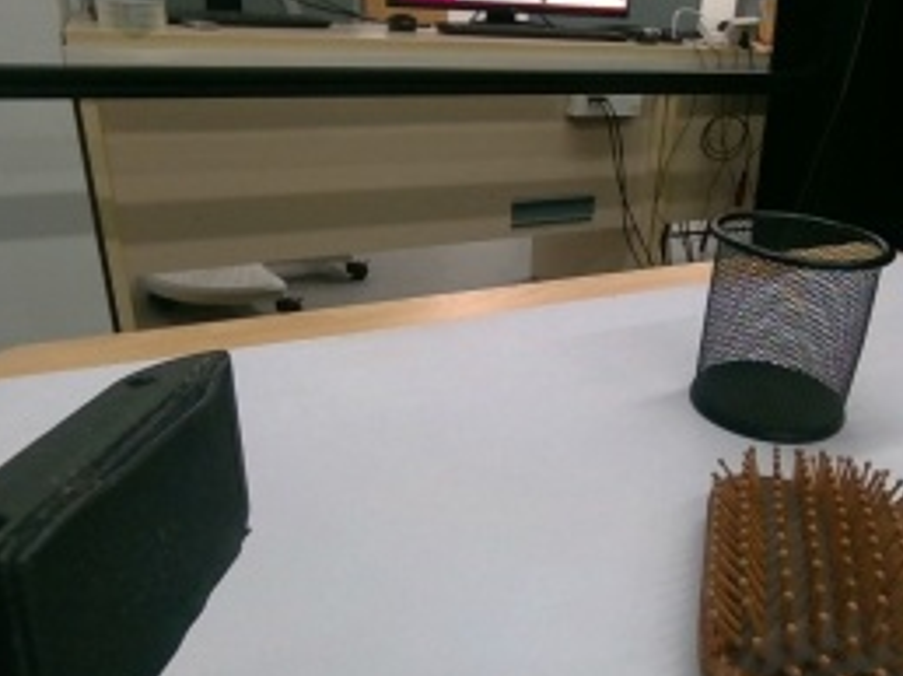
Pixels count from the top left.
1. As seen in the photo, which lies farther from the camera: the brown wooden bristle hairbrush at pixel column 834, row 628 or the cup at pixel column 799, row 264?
The cup is the farther one.
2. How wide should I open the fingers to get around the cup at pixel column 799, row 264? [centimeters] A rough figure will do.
roughly 8 centimeters
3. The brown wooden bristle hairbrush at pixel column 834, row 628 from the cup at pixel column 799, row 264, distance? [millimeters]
That's roughly 169 millimeters.
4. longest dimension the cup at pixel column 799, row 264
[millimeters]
Estimated 118 millimeters.
